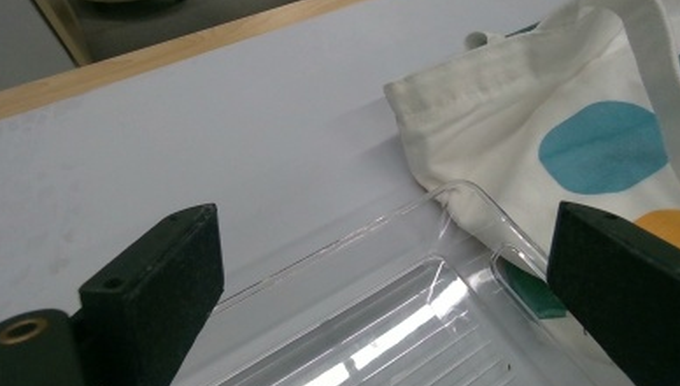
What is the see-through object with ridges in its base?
A clear plastic tray
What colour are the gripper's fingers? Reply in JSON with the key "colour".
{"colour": "black"}
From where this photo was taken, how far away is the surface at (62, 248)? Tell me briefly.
0.257 meters.
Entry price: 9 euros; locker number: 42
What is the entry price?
9 euros
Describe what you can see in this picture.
A clear plastic tray sits on a pale tabletop, next to a white fabric bag with coloured shapes printed on it. The dark fingers of a gripper reach in from the left and right, and a light wooden edge runs along the far side of the table.
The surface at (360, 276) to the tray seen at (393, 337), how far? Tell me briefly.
Roughly 0.042 meters in a straight line.
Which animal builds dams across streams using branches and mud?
The beaver
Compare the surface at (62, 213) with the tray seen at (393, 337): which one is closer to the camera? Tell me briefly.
The closer one is the tray seen at (393, 337).
